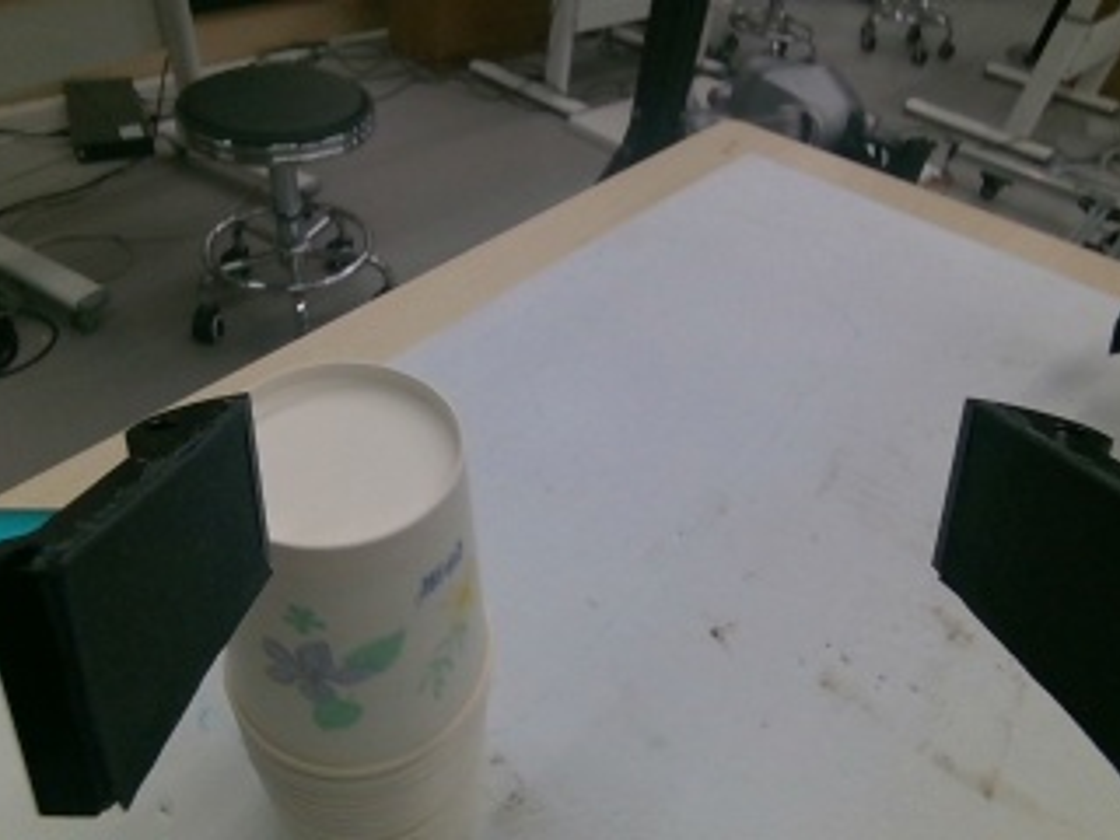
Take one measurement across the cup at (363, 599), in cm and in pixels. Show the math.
Real span ≈ 9.8 cm
Edges: (343, 770), (391, 371)
Span in the image = √((391 - 343)² + (770 - 371)²) = 402 px
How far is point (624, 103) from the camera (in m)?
2.335
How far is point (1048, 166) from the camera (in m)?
2.224
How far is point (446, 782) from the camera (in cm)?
21.9
